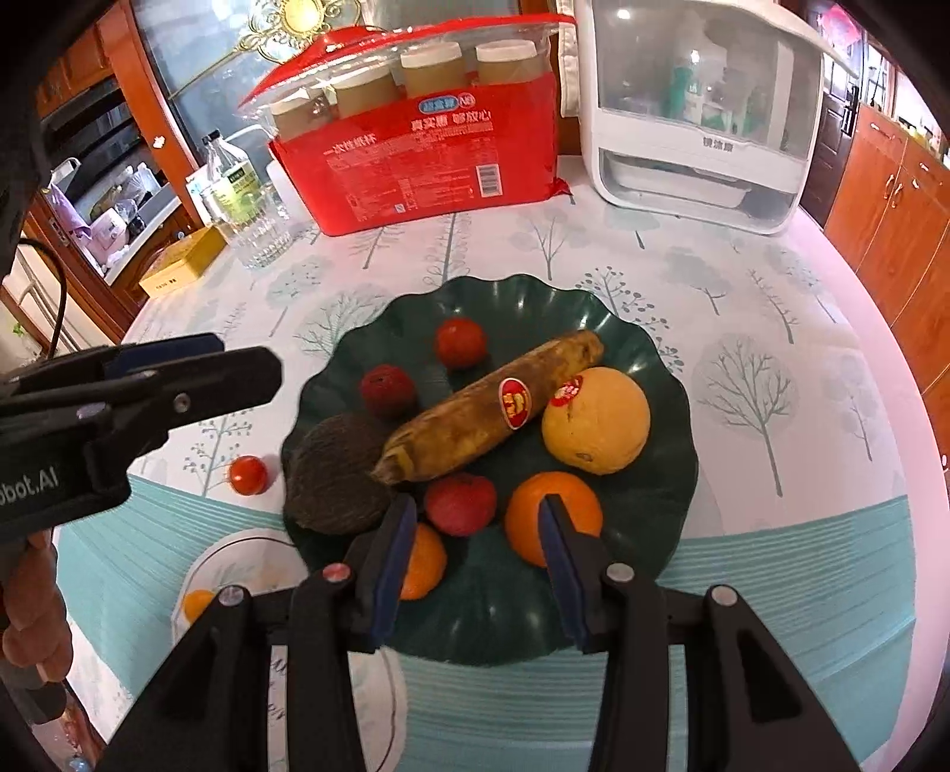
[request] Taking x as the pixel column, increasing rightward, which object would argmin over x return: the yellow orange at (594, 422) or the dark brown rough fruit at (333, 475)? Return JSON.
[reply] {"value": "the dark brown rough fruit"}
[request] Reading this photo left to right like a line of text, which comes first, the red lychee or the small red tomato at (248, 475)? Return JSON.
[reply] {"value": "the small red tomato"}
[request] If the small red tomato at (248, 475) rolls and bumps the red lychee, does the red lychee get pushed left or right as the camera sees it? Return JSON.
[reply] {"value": "right"}
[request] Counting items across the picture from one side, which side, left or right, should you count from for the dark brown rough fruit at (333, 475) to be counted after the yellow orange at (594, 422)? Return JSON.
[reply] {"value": "right"}
